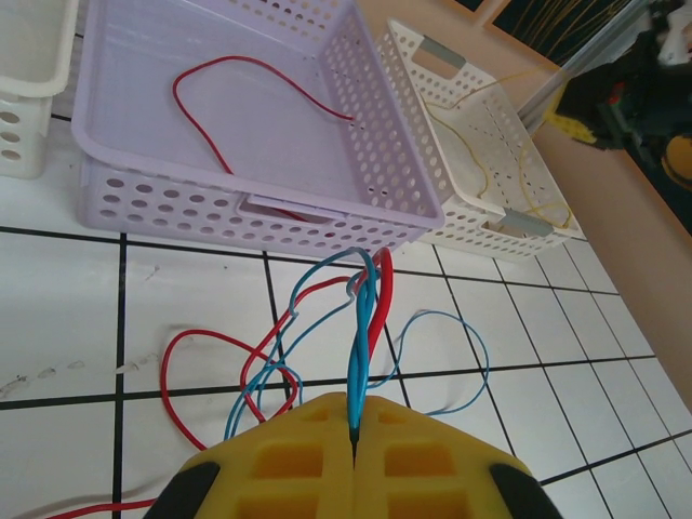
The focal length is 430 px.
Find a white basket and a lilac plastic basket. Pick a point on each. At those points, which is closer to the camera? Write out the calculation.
White basket: at (483, 118), depth: about 62.7 cm
Lilac plastic basket: at (354, 177), depth: about 43.4 cm
Depths: 43.4 < 62.7
Closer to the camera: lilac plastic basket
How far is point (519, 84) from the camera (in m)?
0.80
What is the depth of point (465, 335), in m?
0.41
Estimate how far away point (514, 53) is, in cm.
73.8
